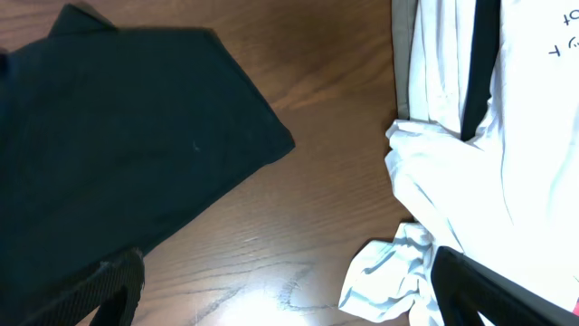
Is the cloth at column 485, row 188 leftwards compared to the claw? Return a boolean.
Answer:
False
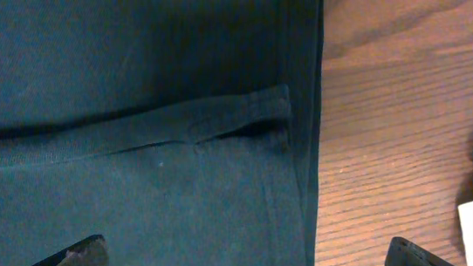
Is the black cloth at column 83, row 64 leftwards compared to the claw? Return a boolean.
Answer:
True
